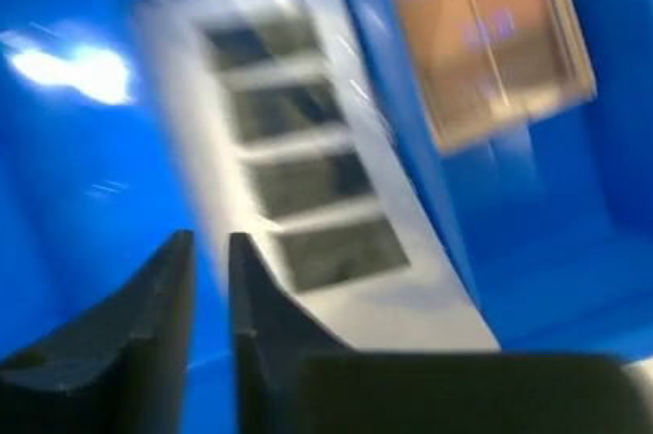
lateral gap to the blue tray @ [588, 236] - 155 millimetres right
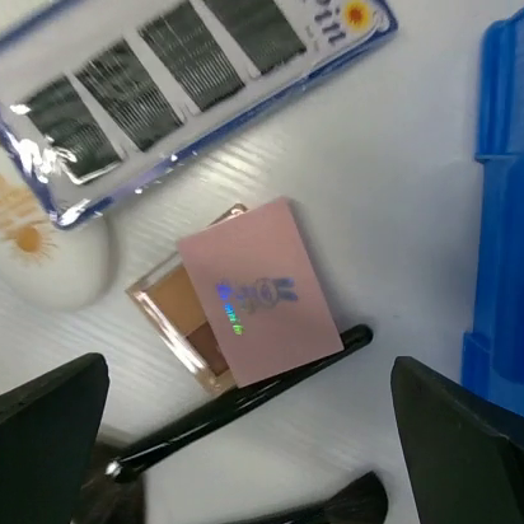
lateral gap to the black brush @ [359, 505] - 53 millimetres right
